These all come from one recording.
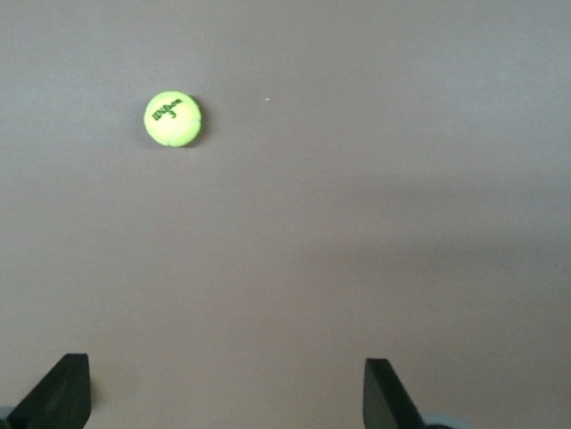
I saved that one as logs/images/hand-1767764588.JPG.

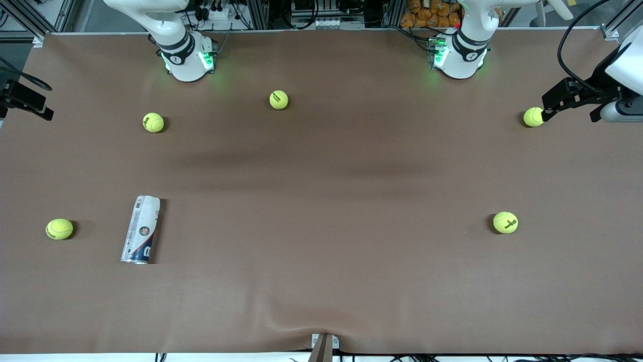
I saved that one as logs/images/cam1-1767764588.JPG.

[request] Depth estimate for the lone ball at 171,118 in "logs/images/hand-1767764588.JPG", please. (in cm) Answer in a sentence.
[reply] The camera is separated from the lone ball at 171,118 in "logs/images/hand-1767764588.JPG" by 55.4cm.
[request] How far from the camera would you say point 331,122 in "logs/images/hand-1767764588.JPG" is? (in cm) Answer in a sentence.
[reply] The range from the camera to point 331,122 in "logs/images/hand-1767764588.JPG" is 62.5cm.
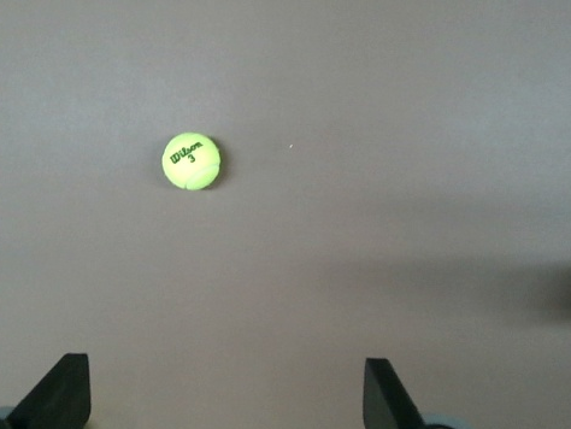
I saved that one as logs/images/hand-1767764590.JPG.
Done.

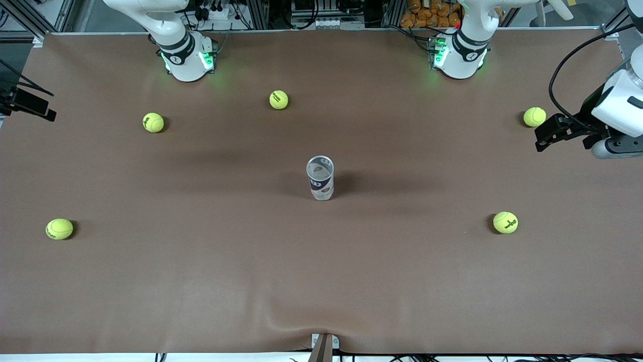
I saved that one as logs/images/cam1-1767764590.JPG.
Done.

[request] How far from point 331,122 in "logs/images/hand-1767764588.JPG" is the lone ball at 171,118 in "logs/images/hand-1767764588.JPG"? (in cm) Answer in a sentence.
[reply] The Euclidean distance from the lone ball at 171,118 in "logs/images/hand-1767764588.JPG" to point 331,122 in "logs/images/hand-1767764588.JPG" measures 21.1cm.
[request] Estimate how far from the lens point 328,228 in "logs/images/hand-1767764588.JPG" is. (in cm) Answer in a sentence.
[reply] Point 328,228 in "logs/images/hand-1767764588.JPG" lies at roughly 64.7cm from the camera.
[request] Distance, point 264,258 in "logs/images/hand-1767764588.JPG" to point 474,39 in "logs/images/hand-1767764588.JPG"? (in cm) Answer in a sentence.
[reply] Point 474,39 in "logs/images/hand-1767764588.JPG" lies at a distance from point 264,258 in "logs/images/hand-1767764588.JPG" of about 40.0cm.
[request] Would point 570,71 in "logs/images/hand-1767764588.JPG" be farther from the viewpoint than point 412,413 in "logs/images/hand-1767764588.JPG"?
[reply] yes
